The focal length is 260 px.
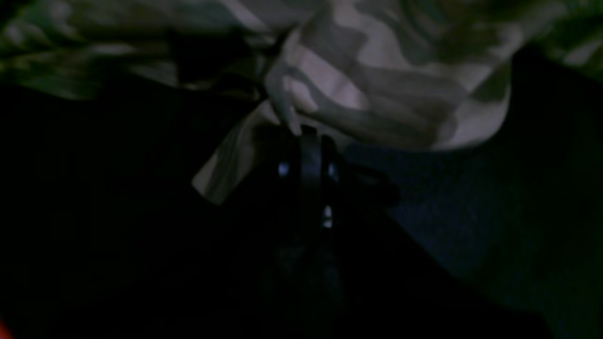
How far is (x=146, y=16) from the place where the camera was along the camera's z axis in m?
0.123

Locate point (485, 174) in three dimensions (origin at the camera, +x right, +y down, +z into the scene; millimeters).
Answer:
(108, 2, 153)

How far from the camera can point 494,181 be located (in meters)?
0.153

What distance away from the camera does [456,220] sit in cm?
15.6

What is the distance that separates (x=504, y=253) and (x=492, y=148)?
0.065 meters

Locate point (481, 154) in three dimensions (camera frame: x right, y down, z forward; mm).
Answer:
(104, -11, 152)

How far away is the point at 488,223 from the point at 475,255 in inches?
0.84

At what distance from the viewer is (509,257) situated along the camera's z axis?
0.155 metres

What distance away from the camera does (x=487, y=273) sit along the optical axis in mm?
156

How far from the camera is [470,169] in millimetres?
153

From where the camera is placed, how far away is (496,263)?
6.12 inches

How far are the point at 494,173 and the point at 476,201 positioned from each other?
0.020 m

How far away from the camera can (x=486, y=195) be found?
0.154m

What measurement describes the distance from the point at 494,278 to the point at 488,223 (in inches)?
1.36

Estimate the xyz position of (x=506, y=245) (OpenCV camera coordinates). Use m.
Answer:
(0.122, 0.044, 0.155)

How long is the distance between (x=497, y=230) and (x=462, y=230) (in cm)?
2.1

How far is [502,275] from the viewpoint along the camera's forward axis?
155mm
